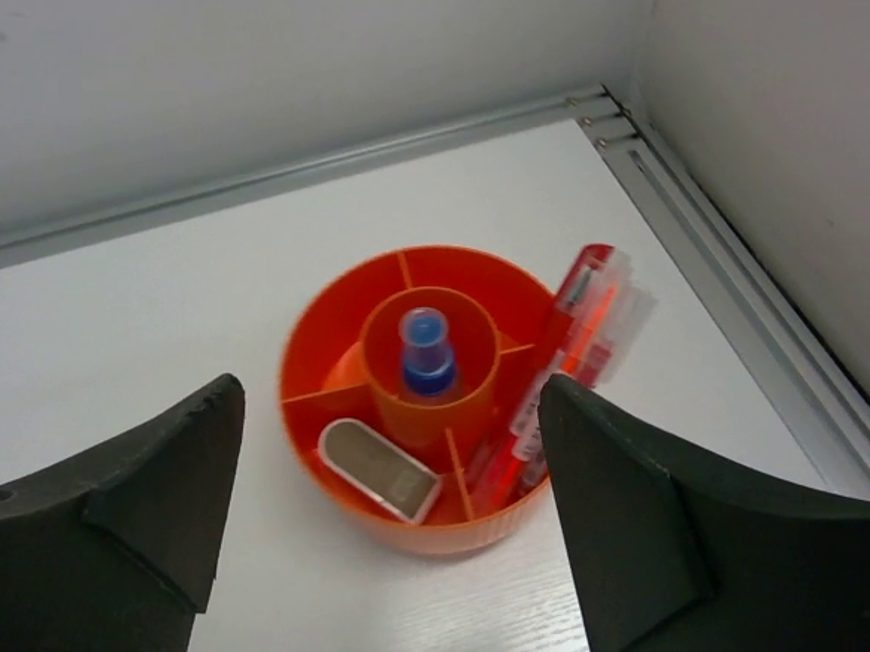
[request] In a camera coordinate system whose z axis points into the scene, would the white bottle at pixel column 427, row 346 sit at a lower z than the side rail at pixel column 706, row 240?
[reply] yes
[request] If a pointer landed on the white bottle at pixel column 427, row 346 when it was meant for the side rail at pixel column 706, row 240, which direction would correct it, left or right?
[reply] right
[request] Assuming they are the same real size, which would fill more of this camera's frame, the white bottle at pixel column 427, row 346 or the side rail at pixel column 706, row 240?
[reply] the white bottle
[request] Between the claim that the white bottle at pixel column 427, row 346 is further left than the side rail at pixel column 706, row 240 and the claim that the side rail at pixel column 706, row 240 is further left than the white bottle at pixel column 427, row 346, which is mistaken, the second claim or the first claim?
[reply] the second claim
